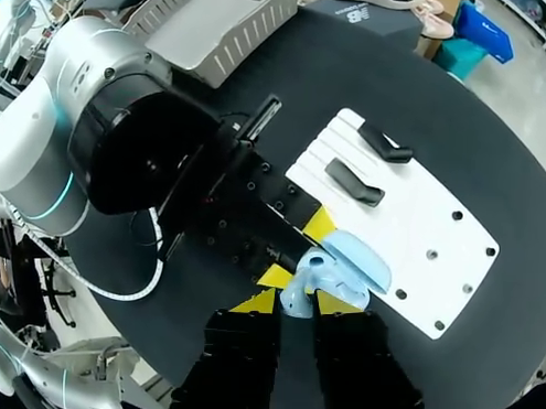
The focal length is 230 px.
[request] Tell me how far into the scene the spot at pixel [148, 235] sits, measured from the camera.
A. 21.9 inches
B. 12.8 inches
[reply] B. 12.8 inches
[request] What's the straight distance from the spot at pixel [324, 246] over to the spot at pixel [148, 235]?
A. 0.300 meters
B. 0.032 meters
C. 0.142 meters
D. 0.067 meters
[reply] A. 0.300 meters
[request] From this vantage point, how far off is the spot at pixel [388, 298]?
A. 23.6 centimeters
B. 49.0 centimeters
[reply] A. 23.6 centimeters
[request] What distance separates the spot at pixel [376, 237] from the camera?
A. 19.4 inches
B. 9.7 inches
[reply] B. 9.7 inches
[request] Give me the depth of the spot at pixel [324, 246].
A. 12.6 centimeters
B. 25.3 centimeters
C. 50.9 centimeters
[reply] A. 12.6 centimeters
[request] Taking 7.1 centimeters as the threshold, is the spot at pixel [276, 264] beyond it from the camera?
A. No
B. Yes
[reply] B. Yes
